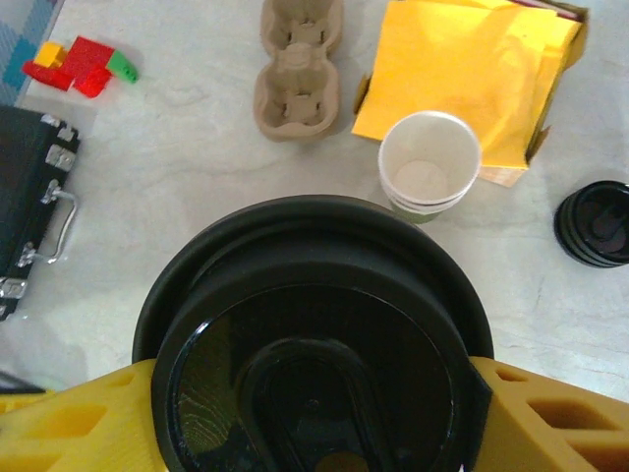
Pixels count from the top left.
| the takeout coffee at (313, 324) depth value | 3.1 inches |
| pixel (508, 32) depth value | 17.4 inches |
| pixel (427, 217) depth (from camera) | 15.9 inches |
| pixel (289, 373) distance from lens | 3.2 inches |
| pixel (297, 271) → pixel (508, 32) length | 19.7 inches |
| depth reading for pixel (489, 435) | 3.0 inches |
